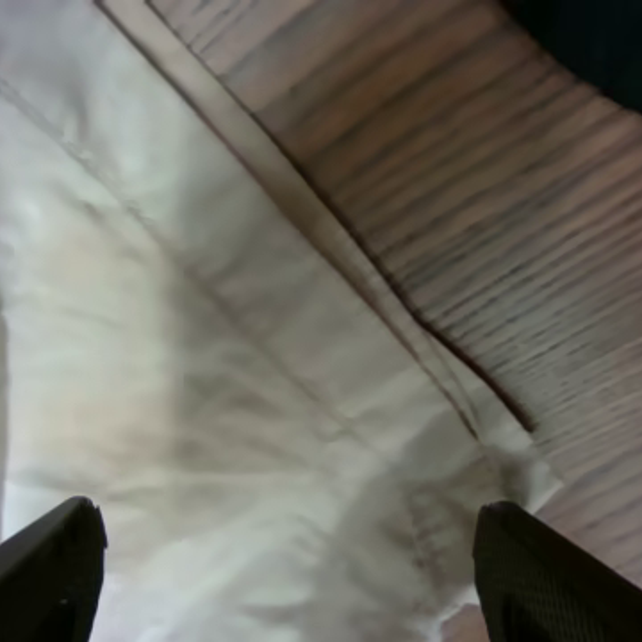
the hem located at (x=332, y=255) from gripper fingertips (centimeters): 8.3
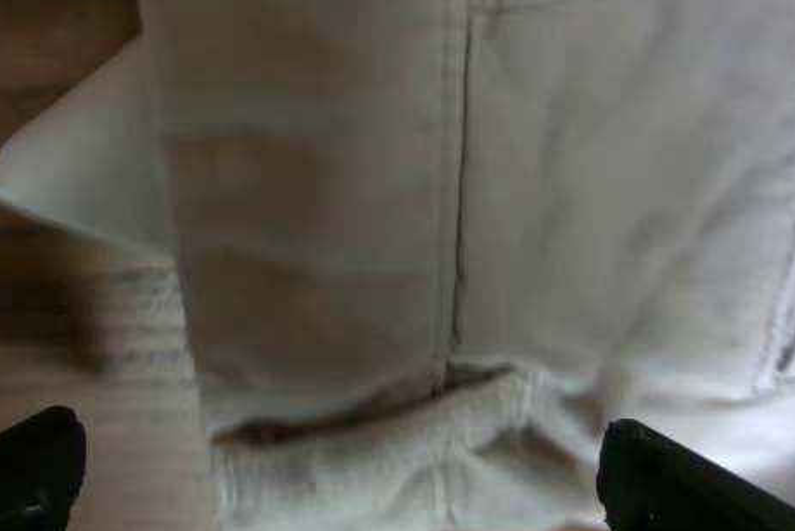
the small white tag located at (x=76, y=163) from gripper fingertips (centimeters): 6.1
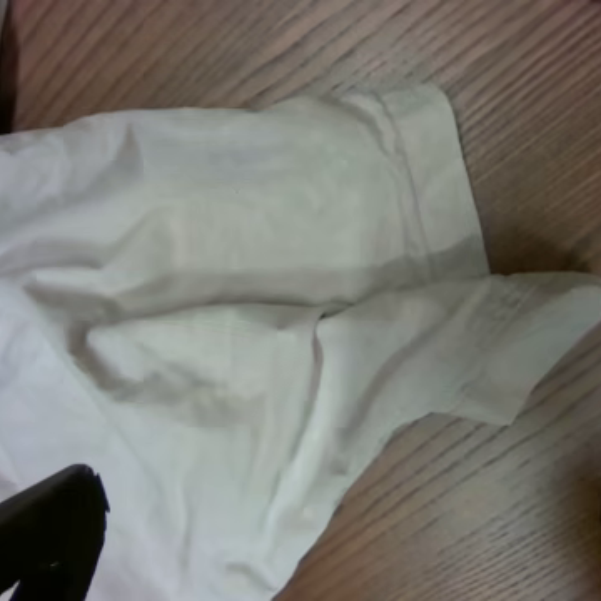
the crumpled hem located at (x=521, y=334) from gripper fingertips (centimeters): 19.0
